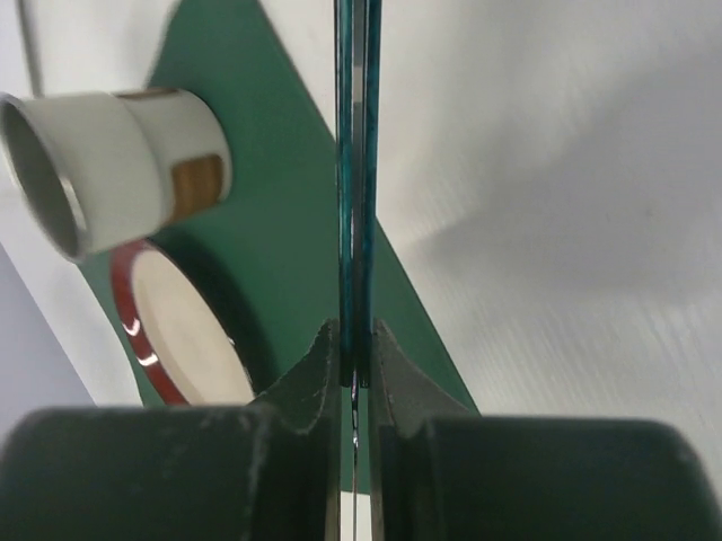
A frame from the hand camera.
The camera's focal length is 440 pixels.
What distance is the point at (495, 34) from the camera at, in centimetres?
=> 13.1 cm
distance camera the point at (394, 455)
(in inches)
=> 1.8 in
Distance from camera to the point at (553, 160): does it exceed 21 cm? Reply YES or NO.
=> NO
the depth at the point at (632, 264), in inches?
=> 5.2 in
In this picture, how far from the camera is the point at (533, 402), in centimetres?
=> 17.6 cm
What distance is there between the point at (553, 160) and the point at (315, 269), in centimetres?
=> 13.0 cm
